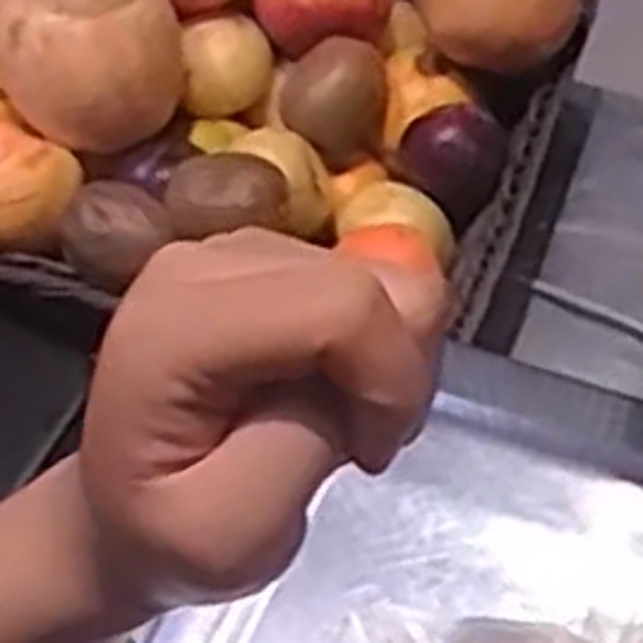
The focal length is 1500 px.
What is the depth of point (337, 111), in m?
0.77
